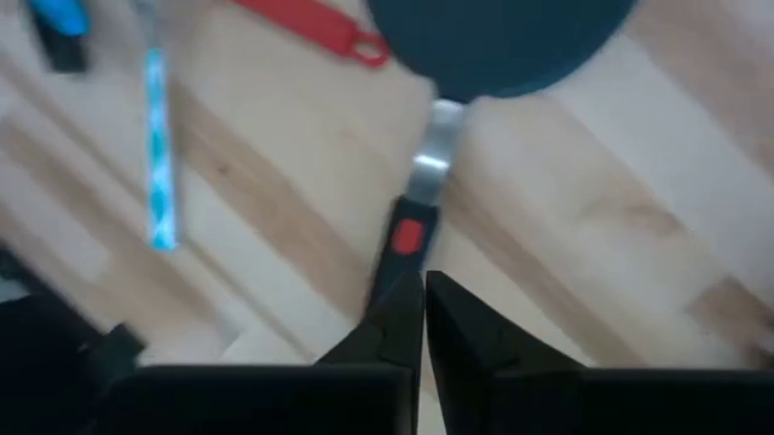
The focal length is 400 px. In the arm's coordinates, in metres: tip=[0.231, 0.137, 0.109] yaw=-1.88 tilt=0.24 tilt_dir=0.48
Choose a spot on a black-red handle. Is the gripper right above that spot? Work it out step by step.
Black-red handle: at (406, 241)
Going straight down, the gripper lands at: (441, 217)
Error right in the image ~ -0.017 m
Error up in the image ~ -0.012 m
Image right, in the arm's axes = (cos(yaw), sin(yaw)) = (cos(-1.88), sin(-1.88)) = (-0.304, -0.953)
Image up, in the arm's axes = (-sin(yaw), cos(yaw)) = (0.953, -0.304)
Move = error right * image right + error up * image up = -0.017 * (-0.304, -0.953) + (-0.012) * (0.953, -0.304) = (-0.006, 0.020) m
Goal = tip + move = (0.231, 0.137) + (-0.006, 0.020) = (0.225, 0.157) m
Distance to move = sqrt((-0.006)**2 + 0.020**2) = 0.021 m
Lined up (within 0.02 m)? 0.021 >= 0.02, so no
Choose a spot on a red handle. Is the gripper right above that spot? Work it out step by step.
Red handle: at (318, 22)
Going straight down, the gripper lands at: (441, 217)
Error right in the image ~ -0.068 m
Error up in the image ~ 0.102 m
Image right, in the arm's axes = (cos(yaw), sin(yaw)) = (cos(-1.88), sin(-1.88)) = (-0.304, -0.953)
Image up, in the arm's axes = (-sin(yaw), cos(yaw)) = (0.953, -0.304)
Move = error right * image right + error up * image up = -0.068 * (-0.304, -0.953) + 0.102 * (0.953, -0.304) = (0.118, 0.034) m
Goal = tip + move = (0.231, 0.137) + (0.118, 0.034) = (0.349, 0.171) m
Distance to move = sqrt(0.118**2 + 0.034**2) = 0.123 m
Lined up (within 0.02 m)? 0.123 >= 0.02, so no
